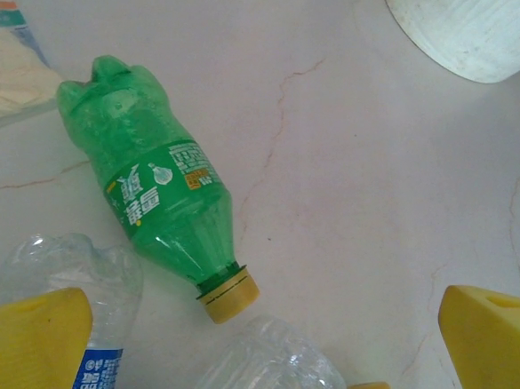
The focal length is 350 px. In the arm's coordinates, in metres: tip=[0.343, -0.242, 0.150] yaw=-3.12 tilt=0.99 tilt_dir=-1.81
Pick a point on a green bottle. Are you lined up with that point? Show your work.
Green bottle: at (170, 200)
Spot straight below the gripper: (182, 336)
Offset right in the picture ≈ -0.021 m
Offset up in the picture ≈ 0.057 m
Picture right, in the arm's axes = (cos(yaw), sin(yaw)) = (cos(-3.12), sin(-3.12)) = (-1.000, -0.022)
Picture up, in the arm's axes = (-sin(yaw), cos(yaw)) = (0.022, -1.000)
Move = offset right * picture right + offset up * picture up = -0.021 * (-1.000, -0.022) + 0.057 * (0.022, -1.000) = (0.022, -0.057) m
Target = tip + move = (0.343, -0.242) + (0.022, -0.057) = (0.365, -0.299) m
Distance to move = sqrt(0.022^2 + (-0.057)^2) = 0.061 m
Lined up (within 0.02 m)? 0.061 >= 0.02, so no
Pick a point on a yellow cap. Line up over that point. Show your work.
Yellow cap: at (235, 295)
Spot straight below the gripper: (182, 336)
Offset right in the picture ≈ 0.018 m
Offset up in the picture ≈ 0.018 m
Picture right, in the arm's axes = (cos(yaw), sin(yaw)) = (cos(-3.12), sin(-3.12)) = (-1.000, -0.022)
Picture up, in the arm's axes = (-sin(yaw), cos(yaw)) = (0.022, -1.000)
Move = offset right * picture right + offset up * picture up = 0.018 * (-1.000, -0.022) + 0.018 * (0.022, -1.000) = (-0.018, -0.018) m
Target = tip + move = (0.343, -0.242) + (-0.018, -0.018) = (0.325, -0.260) m
Distance to move = sqrt((-0.018)^2 + (-0.018)^2) = 0.025 m
Already lined up (within 0.02 m)? 0.025 >= 0.02, so no
